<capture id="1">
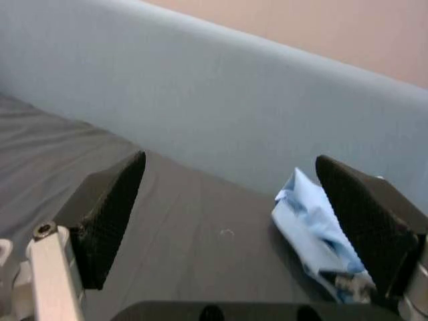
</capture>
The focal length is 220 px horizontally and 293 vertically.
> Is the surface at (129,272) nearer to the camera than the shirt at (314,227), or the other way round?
The surface at (129,272).
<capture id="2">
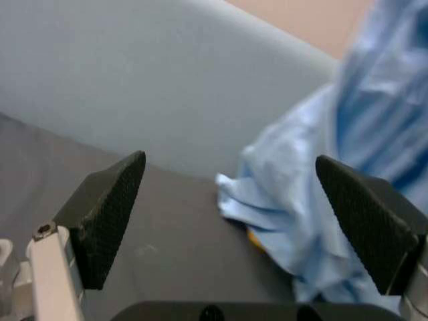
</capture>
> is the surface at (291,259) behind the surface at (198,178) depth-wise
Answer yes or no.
No.
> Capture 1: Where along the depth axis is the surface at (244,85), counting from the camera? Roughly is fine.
71 cm.
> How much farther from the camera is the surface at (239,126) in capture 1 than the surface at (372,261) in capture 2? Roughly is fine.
65 cm.
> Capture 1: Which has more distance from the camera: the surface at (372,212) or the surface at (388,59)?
The surface at (388,59).
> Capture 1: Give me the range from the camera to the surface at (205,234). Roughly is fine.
45 cm.
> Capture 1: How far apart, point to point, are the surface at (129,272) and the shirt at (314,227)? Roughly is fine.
35 cm.
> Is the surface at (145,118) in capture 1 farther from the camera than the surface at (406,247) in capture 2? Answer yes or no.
Yes.
